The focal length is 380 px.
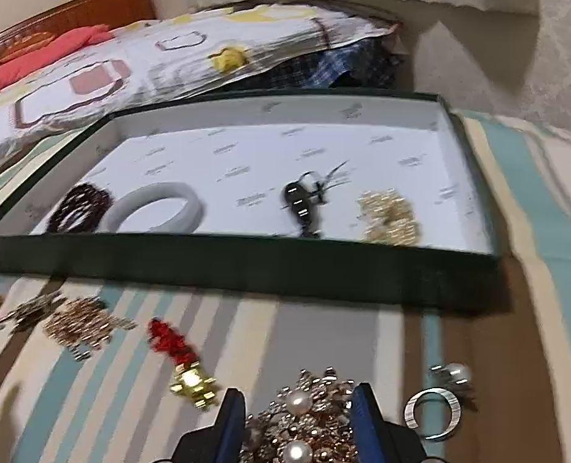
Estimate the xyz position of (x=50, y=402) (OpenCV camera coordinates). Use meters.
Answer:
(-0.110, 0.072, 0.135)

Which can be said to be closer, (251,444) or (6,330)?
(251,444)

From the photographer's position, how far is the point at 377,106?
306 millimetres

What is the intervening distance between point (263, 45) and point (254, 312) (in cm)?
72.8

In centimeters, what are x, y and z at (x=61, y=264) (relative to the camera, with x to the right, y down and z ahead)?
(-13.4, 1.4, 19.7)

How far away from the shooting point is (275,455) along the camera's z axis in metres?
0.10

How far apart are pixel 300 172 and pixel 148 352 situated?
0.16 metres

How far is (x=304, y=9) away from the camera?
94.4cm

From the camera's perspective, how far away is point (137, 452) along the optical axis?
0.12 m

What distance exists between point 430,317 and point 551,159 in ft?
0.74

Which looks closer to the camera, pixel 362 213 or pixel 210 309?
pixel 210 309

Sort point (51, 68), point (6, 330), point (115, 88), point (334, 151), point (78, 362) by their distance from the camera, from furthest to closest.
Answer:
point (51, 68), point (115, 88), point (334, 151), point (6, 330), point (78, 362)

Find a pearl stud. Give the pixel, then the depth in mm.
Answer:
(455,374), 115 mm

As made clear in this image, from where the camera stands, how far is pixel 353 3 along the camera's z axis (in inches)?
35.99

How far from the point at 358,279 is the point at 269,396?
0.06 meters

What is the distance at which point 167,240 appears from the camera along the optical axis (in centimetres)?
16.3

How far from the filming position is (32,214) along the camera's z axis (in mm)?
266

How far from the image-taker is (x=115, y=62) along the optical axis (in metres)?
0.72

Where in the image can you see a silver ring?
(410, 414)
